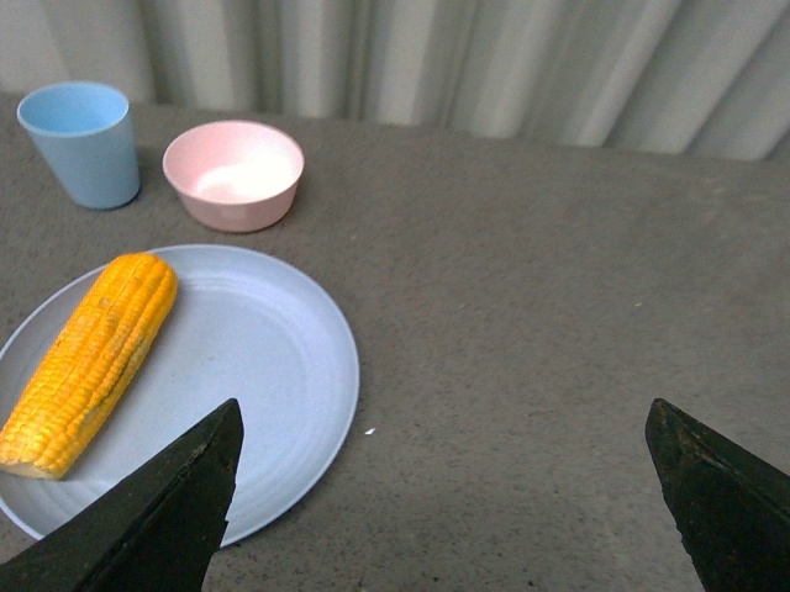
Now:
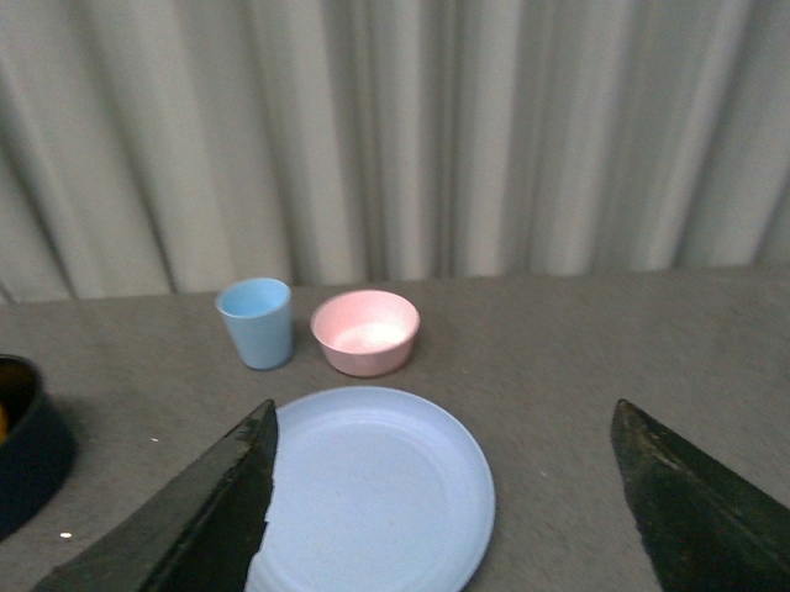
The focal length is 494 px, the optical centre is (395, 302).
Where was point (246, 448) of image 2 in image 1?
on the gripper
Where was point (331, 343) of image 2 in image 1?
[188, 186]
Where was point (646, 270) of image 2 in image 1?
[576, 145]
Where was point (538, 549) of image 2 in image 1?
[400, 449]
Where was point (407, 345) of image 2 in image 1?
[288, 200]
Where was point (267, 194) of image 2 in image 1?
out of view
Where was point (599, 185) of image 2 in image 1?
[547, 29]
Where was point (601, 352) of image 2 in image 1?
[510, 232]
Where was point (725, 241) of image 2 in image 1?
[663, 123]
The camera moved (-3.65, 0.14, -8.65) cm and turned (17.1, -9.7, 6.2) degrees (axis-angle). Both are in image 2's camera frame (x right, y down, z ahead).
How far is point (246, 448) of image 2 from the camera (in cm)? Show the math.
Same point in image 1: it moves with the camera, so can't triangulate
Depth: about 8.2 cm
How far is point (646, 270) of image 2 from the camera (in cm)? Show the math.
Same point in image 1: (576, 145)
Lens distortion: small
With the camera's turn undone = (576, 145) rotated by (-17.1, 9.7, -6.2) degrees = (654, 268)
Shift in x = 654 - 646 = 8 px, too small to triangulate
Depth: about 71.8 cm
